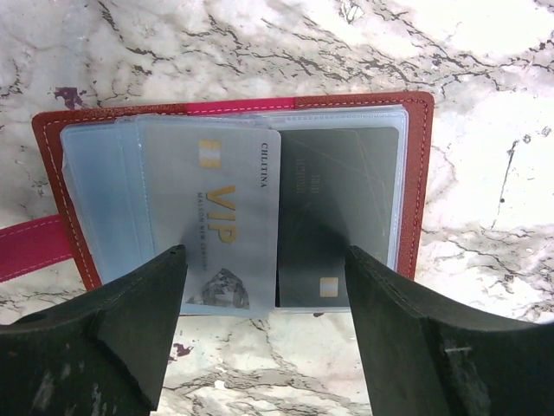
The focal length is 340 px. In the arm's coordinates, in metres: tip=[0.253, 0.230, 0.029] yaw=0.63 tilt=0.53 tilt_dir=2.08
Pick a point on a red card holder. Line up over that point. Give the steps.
Red card holder: at (35, 244)
Spot straight below the gripper: (266, 252)
Offset right in the picture ≈ -0.096 m
Offset up in the picture ≈ 0.011 m
Picture right, in the arm's axes = (cos(yaw), sin(yaw)) = (cos(0.63), sin(0.63)) = (0.808, 0.589)
Picture up, in the arm's axes = (-sin(yaw), cos(yaw)) = (-0.589, 0.808)
Move = offset right × picture right + offset up × picture up = -0.096 × (0.808, 0.589) + 0.011 × (-0.589, 0.808) = (-0.084, -0.048) m
New position = tip + move = (0.253, 0.230) + (-0.084, -0.048) = (0.169, 0.182) m
Distance to move = √((-0.084)² + (-0.048)²) = 0.097 m
Lined up before the move (within 0.02 m)? 0.097 ≥ 0.02, so no
